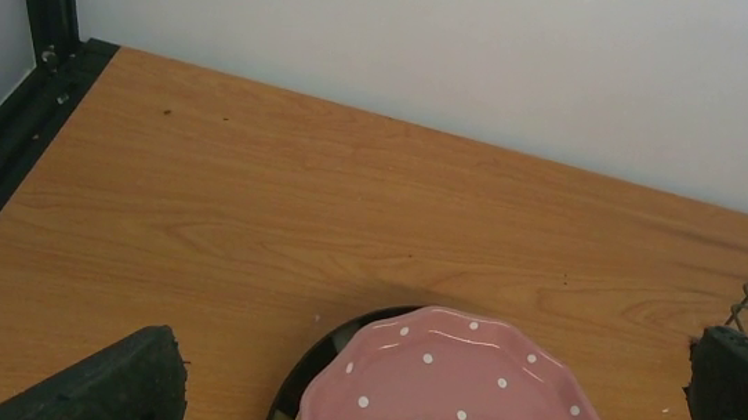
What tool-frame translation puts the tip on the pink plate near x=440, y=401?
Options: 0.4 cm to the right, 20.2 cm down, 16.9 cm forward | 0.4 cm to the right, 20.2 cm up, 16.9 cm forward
0.4 cm to the right, 20.2 cm down, 16.9 cm forward
